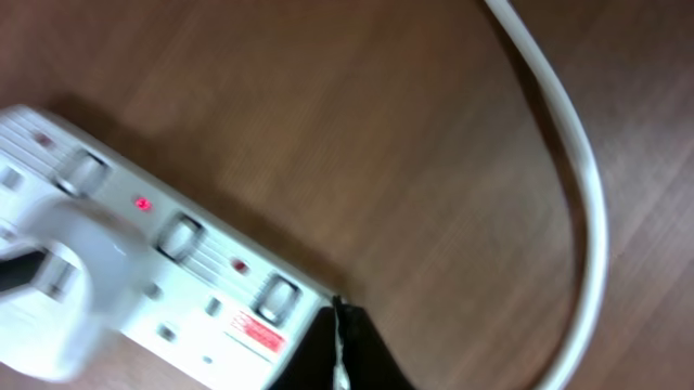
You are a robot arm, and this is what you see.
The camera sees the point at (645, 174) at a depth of 19 cm.
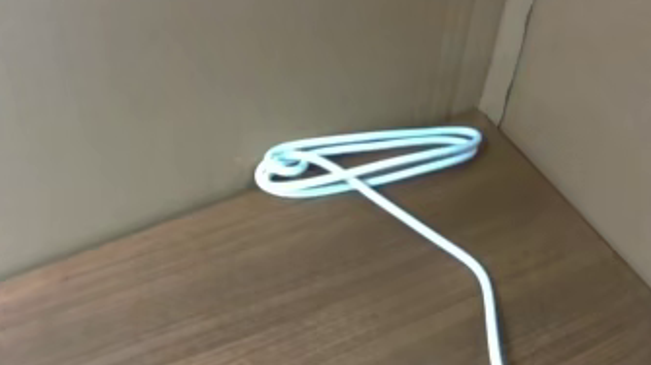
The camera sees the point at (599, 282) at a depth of 50 cm.
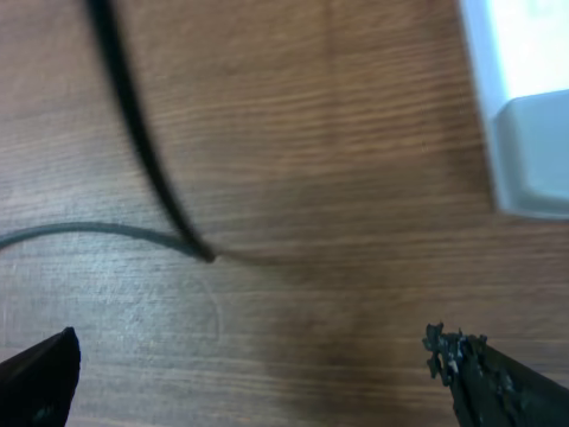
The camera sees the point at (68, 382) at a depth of 9 cm.
